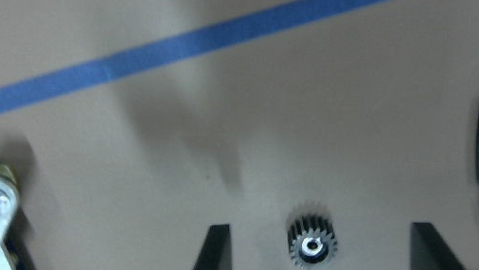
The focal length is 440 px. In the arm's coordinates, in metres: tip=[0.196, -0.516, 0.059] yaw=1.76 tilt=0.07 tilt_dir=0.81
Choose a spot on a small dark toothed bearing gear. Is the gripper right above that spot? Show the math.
Small dark toothed bearing gear: pixel (311, 237)
Spot straight below the gripper: (307, 187)
Offset right in the image ≈ 0.002 m
Offset up in the image ≈ -0.023 m
Image right, in the arm's axes = (cos(yaw), sin(yaw)) = (cos(1.76), sin(1.76)) = (-0.188, 0.982)
Image up, in the arm's axes = (-sin(yaw), cos(yaw)) = (-0.982, -0.188)
Move = offset right × image right + offset up × image up = 0.002 × (-0.188, 0.982) + (-0.023) × (-0.982, -0.188) = (0.022, 0.006) m
Target = tip + move = (0.196, -0.516) + (0.022, 0.006) = (0.218, -0.510) m
Distance to move = √(0.022² + 0.006²) = 0.023 m
Lined up (within 0.02 m)? 0.023 ≥ 0.02, so no
